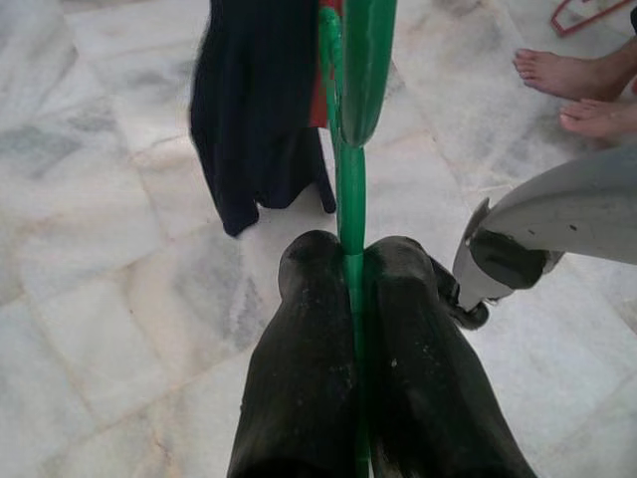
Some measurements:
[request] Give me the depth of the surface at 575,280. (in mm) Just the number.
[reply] 804
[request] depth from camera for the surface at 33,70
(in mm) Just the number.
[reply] 803
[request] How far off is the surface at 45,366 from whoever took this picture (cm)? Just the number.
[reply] 69.7
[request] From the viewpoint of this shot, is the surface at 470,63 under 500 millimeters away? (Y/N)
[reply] N
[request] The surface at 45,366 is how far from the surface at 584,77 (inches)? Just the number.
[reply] 47.8
